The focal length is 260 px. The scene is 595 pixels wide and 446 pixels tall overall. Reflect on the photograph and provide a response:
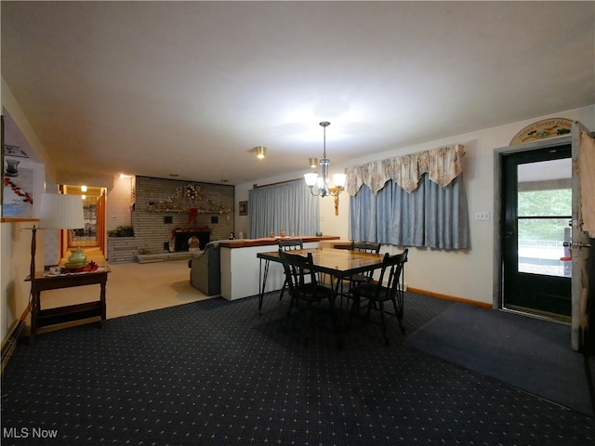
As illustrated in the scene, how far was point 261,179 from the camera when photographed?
7.08 metres

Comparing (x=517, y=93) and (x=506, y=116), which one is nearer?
(x=517, y=93)

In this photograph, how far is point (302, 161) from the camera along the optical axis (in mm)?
4918

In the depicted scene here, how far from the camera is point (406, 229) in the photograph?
12.9 feet

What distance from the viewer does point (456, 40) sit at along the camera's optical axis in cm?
162

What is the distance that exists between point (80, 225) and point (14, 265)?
0.75 m

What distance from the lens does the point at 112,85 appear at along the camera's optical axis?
2.17 meters

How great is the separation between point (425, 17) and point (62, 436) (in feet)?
9.66

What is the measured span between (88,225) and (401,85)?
12266 millimetres

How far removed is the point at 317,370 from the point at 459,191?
291 centimetres

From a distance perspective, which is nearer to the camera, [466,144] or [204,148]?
[466,144]

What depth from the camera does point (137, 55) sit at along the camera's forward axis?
1.76m

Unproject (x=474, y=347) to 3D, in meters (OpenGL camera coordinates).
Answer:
(1.57, -1.10, -2.27)

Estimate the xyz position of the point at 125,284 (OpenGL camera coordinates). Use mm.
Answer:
(-2901, -1046, -4344)

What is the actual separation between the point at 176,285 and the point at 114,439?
315cm

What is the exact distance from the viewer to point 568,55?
1.80 m

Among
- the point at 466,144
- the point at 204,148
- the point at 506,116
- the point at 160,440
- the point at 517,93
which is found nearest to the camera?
the point at 160,440

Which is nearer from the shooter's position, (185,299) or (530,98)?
(530,98)

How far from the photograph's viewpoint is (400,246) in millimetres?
4102

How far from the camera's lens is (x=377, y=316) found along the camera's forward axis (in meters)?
2.95

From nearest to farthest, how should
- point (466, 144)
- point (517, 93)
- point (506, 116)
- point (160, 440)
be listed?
point (160, 440) → point (517, 93) → point (506, 116) → point (466, 144)

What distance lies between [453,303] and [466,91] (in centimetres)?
257

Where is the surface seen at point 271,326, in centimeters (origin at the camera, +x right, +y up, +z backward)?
(-26, -107, -265)
